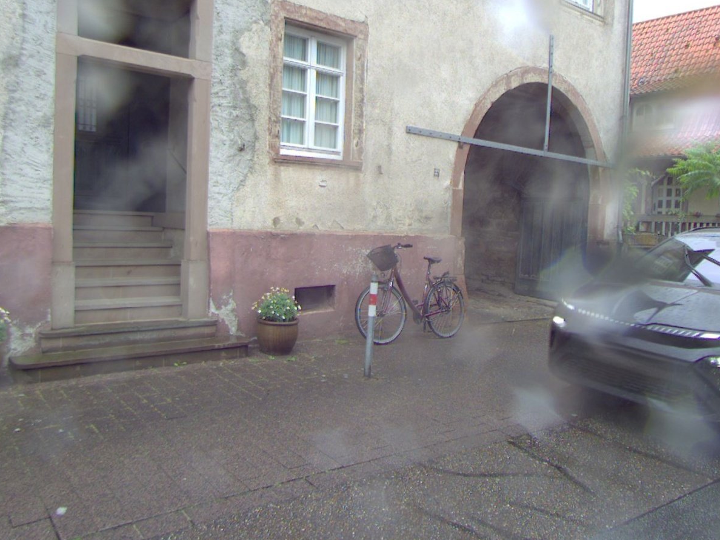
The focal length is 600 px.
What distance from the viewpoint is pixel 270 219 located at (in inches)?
260

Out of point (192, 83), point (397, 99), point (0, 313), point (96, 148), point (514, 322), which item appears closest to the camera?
point (0, 313)

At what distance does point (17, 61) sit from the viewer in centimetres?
494

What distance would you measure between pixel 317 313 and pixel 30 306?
3.05m

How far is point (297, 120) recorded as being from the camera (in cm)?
706

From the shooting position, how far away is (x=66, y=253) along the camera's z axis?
6.27 m

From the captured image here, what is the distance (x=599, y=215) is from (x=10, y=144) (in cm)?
956

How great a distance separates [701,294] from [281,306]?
3842 millimetres

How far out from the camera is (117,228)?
691cm

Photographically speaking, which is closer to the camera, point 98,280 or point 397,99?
point 98,280

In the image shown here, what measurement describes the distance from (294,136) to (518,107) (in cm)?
687

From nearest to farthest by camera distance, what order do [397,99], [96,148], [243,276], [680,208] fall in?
[243,276], [96,148], [397,99], [680,208]

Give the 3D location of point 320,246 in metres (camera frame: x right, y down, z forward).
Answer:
(-0.47, -0.26, 7.00)

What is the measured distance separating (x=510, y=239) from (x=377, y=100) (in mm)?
6025

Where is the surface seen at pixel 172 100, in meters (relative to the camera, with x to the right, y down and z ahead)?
(-2.38, -2.06, 7.40)

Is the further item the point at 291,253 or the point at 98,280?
the point at 291,253

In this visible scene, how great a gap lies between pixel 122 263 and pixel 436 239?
4.09 m

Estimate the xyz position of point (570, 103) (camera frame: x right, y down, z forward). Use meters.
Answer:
(3.62, -2.75, 10.30)

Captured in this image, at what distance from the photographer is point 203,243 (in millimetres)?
6157

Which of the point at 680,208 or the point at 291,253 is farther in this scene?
the point at 680,208

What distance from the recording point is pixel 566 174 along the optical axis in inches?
446

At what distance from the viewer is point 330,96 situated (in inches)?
287

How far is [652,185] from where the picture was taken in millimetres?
20644
